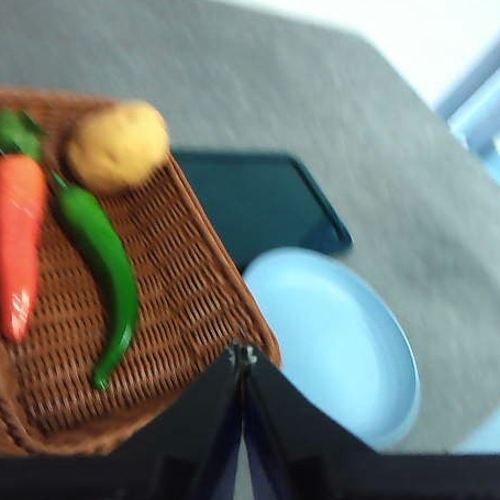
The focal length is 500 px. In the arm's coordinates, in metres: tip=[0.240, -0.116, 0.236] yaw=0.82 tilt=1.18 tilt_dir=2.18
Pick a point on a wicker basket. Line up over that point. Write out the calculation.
Wicker basket: pixel (185, 264)
Going straight down, the gripper lands: below the image
Error right in the image ≈ 0.038 m
Error up in the image ≈ 0.205 m
Image right, in the arm's axes = (cos(yaw), sin(yaw)) = (cos(0.82), sin(0.82)) = (0.682, 0.731)
Image up, in the arm's axes = (-sin(yaw), cos(yaw)) = (-0.731, 0.682)
Move = error right · image right + error up · image up = 0.038 · (0.682, 0.731) + 0.205 · (-0.731, 0.682) = (-0.124, 0.168) m
Goal = tip + move = (0.240, -0.116) + (-0.124, 0.168) = (0.116, 0.052) m
Length of the move = √((-0.124)² + 0.168²) = 0.209 m
Lined up before the move (within 0.02 m)? 0.209 ≥ 0.02, so no
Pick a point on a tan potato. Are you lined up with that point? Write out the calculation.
Tan potato: pixel (115, 144)
Going straight down, the gripper lands: below the image
Error right in the image ≈ -0.041 m
Error up in the image ≈ 0.263 m
Image right, in the arm's axes = (cos(yaw), sin(yaw)) = (cos(0.82), sin(0.82)) = (0.682, 0.731)
Image up, in the arm's axes = (-sin(yaw), cos(yaw)) = (-0.731, 0.682)
Move = error right · image right + error up · image up = -0.041 · (0.682, 0.731) + 0.263 · (-0.731, 0.682) = (-0.220, 0.149) m
Goal = tip + move = (0.240, -0.116) + (-0.220, 0.149) = (0.020, 0.033) m
Length of the move = √((-0.220)² + 0.149²) = 0.266 m
Lined up (within 0.02 m)? 0.266 ≥ 0.02, so no
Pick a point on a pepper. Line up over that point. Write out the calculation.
Pepper: pixel (107, 275)
Going straight down, the gripper lands: below the image
Error right in the image ≈ -0.019 m
Error up in the image ≈ 0.174 m
Image right, in the arm's axes = (cos(yaw), sin(yaw)) = (cos(0.82), sin(0.82)) = (0.682, 0.731)
Image up, in the arm's axes = (-sin(yaw), cos(yaw)) = (-0.731, 0.682)
Move = error right · image right + error up · image up = -0.019 · (0.682, 0.731) + 0.174 · (-0.731, 0.682) = (-0.140, 0.105) m
Goal = tip + move = (0.240, -0.116) + (-0.140, 0.105) = (0.100, -0.011) m
Length of the move = √((-0.140)² + 0.105²) = 0.175 m
Lined up before the move (within 0.02 m)? 0.175 ≥ 0.02, so no
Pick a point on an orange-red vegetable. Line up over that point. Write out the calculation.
Orange-red vegetable: pixel (17, 236)
Going straight down, the gripper lands: below the image
Error right in the image ≈ -0.084 m
Error up in the image ≈ 0.178 m
Image right, in the arm's axes = (cos(yaw), sin(yaw)) = (cos(0.82), sin(0.82)) = (0.682, 0.731)
Image up, in the arm's axes = (-sin(yaw), cos(yaw)) = (-0.731, 0.682)
Move = error right · image right + error up · image up = -0.084 · (0.682, 0.731) + 0.178 · (-0.731, 0.682) = (-0.187, 0.060) m
Goal = tip + move = (0.240, -0.116) + (-0.187, 0.060) = (0.053, -0.056) m
Length of the move = √((-0.187)² + 0.060²) = 0.196 m
Lined up before the move (within 0.02 m)? 0.196 ≥ 0.02, so no
